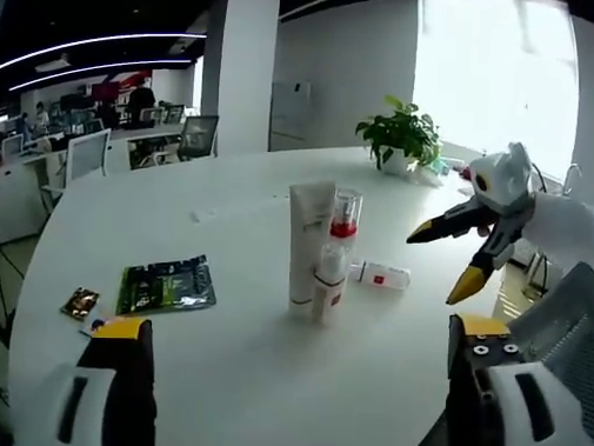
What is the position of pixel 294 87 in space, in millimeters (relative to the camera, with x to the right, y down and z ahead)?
(-43, -1932, 3179)

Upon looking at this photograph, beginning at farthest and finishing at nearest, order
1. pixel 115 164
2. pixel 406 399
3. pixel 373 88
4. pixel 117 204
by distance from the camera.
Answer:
pixel 373 88 → pixel 115 164 → pixel 117 204 → pixel 406 399

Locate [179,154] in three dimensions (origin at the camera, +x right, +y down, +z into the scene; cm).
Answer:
(-111.4, -62.5, 208.6)

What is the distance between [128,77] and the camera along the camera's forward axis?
4.232 meters

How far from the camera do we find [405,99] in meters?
2.211

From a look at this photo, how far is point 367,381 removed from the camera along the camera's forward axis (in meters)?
0.231

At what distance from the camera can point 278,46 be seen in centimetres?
340.2

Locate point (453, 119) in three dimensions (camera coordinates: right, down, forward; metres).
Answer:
(1.548, -0.998, 1.934)

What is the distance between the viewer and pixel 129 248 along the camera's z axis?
41.1 cm

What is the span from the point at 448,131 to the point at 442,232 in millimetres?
2337

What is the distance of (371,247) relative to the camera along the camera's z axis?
1.627 feet

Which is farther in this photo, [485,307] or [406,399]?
[485,307]

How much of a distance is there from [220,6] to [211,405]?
3.434 metres

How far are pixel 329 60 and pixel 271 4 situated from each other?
1121mm

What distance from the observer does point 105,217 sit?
1.671 feet

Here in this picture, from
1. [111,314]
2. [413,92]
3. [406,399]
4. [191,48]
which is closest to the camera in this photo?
[406,399]

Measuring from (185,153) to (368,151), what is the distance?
160.8 centimetres

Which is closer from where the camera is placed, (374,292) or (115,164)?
(374,292)

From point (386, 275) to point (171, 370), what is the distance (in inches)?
13.26

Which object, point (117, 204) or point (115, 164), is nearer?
point (117, 204)

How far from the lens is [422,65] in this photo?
6.452 feet

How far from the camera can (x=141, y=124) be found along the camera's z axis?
247.2cm

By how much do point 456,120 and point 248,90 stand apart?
7.676ft
